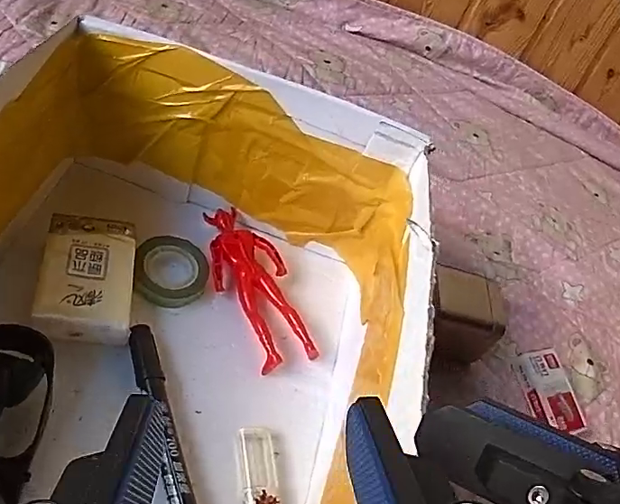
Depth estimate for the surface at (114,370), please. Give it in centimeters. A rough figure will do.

29 centimeters

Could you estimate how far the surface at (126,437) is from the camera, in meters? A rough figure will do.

0.10 meters

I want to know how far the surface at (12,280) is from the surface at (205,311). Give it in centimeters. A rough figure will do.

12 centimeters

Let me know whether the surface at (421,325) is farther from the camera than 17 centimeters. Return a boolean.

True

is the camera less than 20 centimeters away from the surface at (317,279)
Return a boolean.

False

